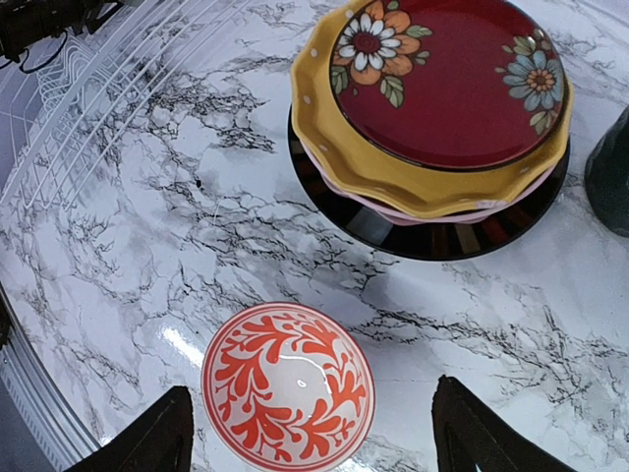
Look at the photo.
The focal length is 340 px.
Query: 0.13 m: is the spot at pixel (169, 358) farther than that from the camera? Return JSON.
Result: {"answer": true}
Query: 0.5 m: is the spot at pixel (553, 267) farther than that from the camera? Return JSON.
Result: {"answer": false}
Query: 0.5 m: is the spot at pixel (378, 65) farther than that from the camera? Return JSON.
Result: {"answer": false}
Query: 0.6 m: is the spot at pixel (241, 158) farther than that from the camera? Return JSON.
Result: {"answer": false}
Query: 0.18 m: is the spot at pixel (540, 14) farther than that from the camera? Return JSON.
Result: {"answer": true}
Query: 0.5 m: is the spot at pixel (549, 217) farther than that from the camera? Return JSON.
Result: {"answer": false}
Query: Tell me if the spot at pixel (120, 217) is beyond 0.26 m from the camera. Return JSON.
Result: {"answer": true}
